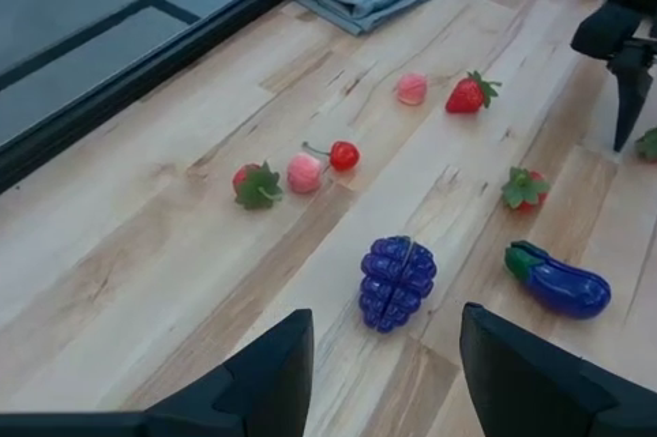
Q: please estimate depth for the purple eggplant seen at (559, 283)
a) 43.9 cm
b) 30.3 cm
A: b
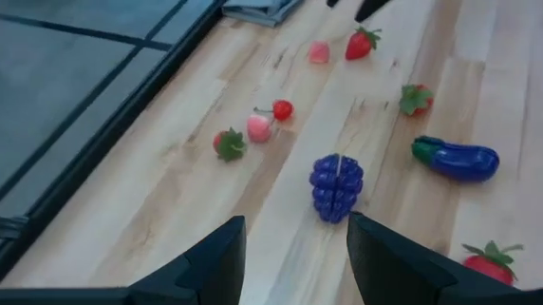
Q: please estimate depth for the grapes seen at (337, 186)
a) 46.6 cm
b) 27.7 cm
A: b
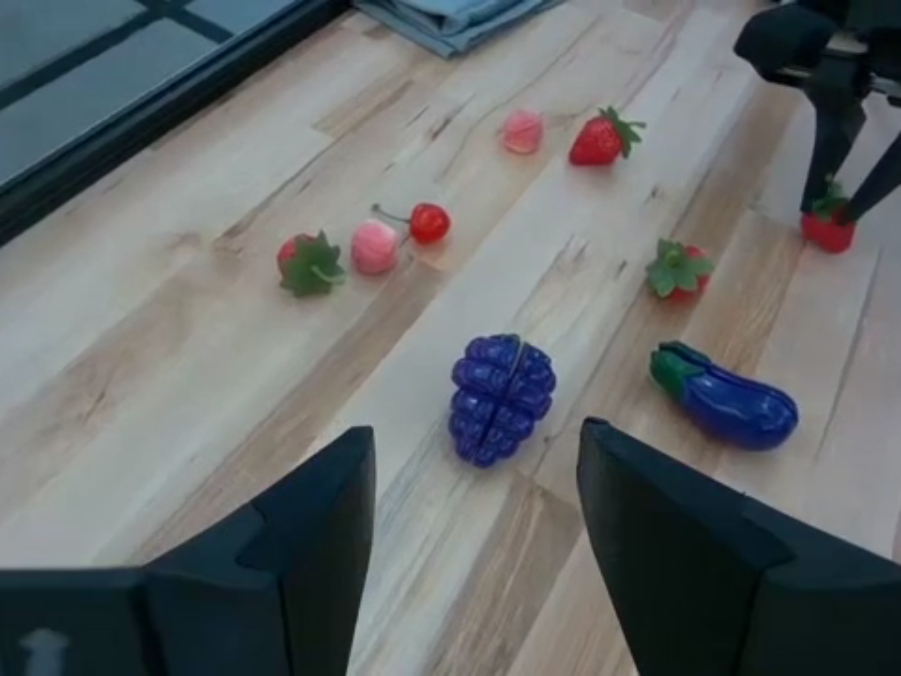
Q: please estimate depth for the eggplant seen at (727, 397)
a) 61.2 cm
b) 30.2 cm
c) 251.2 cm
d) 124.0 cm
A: b
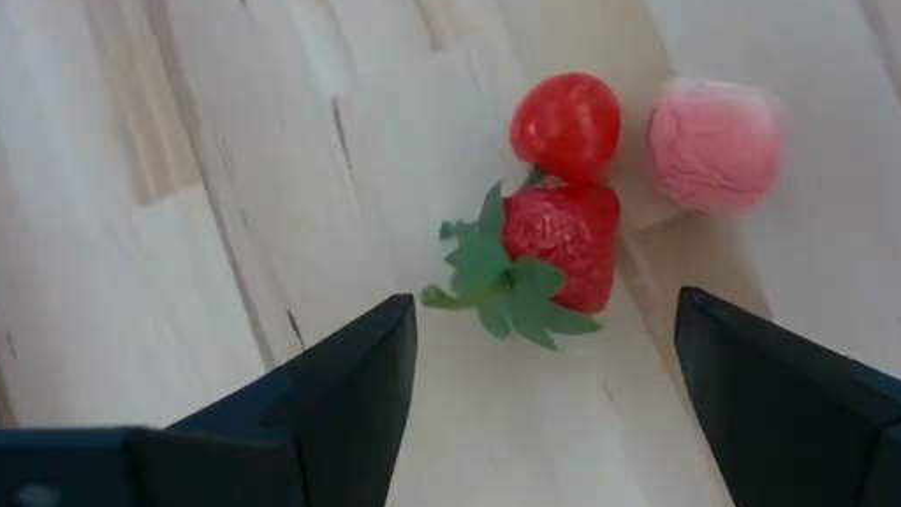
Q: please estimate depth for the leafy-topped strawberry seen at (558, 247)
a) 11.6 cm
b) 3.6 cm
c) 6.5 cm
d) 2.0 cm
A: a
